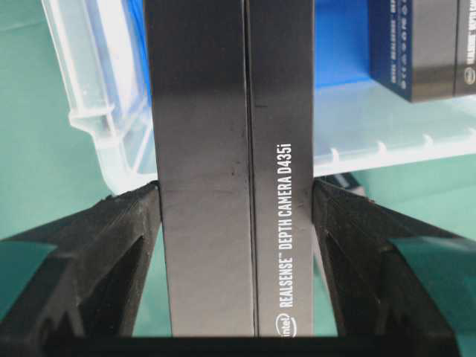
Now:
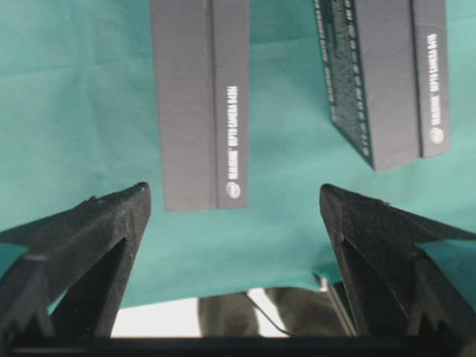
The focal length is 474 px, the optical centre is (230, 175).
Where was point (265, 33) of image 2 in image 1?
hidden
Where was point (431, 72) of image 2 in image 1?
hidden
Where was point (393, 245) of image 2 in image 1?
on the gripper
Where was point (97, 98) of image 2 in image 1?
hidden
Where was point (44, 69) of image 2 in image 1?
hidden
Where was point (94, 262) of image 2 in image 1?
on the gripper
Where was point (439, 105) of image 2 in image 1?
hidden
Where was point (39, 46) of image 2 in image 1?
hidden
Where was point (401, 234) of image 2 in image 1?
on the gripper
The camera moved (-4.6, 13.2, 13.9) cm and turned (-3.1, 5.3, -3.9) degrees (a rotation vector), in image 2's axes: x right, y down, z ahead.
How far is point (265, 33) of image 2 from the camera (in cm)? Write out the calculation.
Match in image 1: hidden, so can't triangulate
Depth by eye: about 35.9 cm
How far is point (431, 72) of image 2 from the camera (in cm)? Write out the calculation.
Match in image 1: hidden, so can't triangulate
Depth by eye: about 29.7 cm
